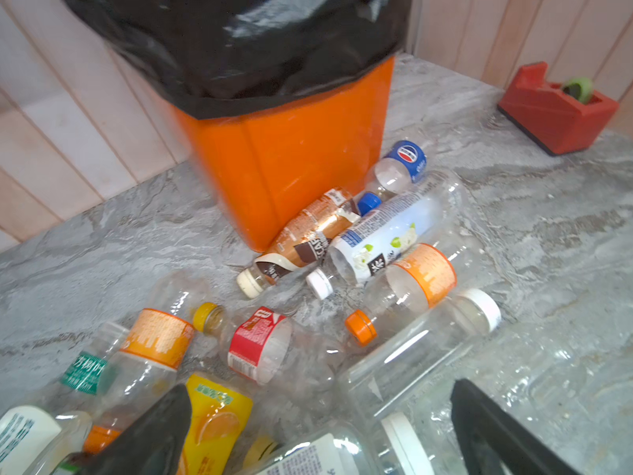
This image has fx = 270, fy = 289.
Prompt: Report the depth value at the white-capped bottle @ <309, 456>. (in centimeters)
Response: 17.2cm

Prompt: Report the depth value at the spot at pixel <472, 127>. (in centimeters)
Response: 47.0cm

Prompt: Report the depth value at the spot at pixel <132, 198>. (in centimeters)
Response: 46.2cm

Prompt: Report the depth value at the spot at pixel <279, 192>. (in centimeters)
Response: 30.4cm

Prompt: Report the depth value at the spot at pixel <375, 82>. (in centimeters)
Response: 29.4cm

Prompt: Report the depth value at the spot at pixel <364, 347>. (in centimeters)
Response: 25.9cm

